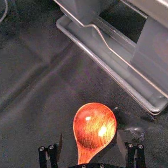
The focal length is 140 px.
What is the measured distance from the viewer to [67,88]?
243 millimetres

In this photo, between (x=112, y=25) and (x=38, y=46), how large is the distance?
0.15 meters

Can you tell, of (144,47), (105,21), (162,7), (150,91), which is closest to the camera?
(162,7)

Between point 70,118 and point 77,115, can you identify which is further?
point 70,118

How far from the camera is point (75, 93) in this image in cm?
23.8

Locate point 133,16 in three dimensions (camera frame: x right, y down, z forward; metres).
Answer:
(0.096, -0.132, 0.269)

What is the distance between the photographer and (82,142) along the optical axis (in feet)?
0.66

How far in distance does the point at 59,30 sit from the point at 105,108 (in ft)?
0.61

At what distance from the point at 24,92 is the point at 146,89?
8.28 inches

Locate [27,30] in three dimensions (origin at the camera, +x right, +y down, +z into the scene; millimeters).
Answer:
(-120, -113, 290)

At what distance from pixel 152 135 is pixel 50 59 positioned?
0.711 feet

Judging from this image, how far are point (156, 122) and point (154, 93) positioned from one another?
4.4 centimetres

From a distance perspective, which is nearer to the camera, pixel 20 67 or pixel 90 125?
pixel 90 125

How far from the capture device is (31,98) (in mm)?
248

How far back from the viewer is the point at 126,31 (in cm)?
25.9

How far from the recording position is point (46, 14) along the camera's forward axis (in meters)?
0.29

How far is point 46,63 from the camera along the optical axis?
26.4 centimetres

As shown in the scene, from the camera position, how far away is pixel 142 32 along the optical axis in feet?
0.39

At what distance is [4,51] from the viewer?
0.28 m

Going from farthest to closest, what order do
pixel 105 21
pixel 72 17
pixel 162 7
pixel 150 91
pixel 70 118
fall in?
pixel 105 21 → pixel 70 118 → pixel 150 91 → pixel 72 17 → pixel 162 7

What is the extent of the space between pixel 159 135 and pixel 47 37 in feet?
0.86

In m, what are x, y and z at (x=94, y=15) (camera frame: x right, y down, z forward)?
(0.017, -0.105, 0.213)

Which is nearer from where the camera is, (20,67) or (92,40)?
(92,40)
